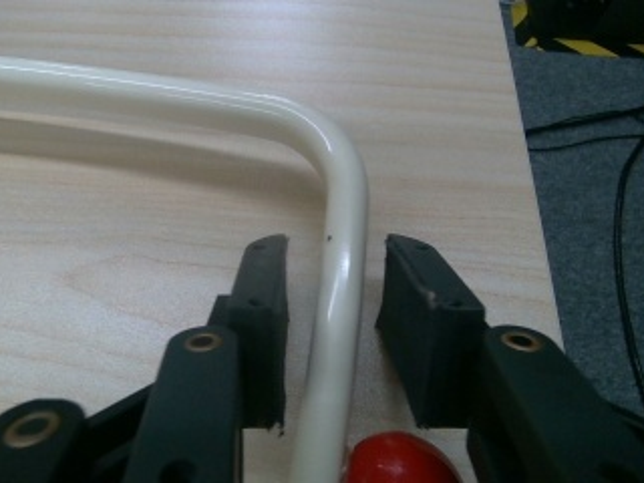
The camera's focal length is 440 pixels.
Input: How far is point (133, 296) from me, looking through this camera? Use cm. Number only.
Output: 11.2
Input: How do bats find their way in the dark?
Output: Many bats make high-pitched sounds and listen for the echoes.
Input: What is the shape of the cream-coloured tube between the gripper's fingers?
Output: A rod with a rounded bend
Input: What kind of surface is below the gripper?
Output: A light wood-grain tabletop
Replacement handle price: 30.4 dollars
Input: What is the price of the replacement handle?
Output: 30.4 dollars
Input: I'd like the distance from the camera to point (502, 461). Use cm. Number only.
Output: 6.4
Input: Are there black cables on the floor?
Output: Yes, on the right
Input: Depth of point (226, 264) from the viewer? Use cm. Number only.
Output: 11.8
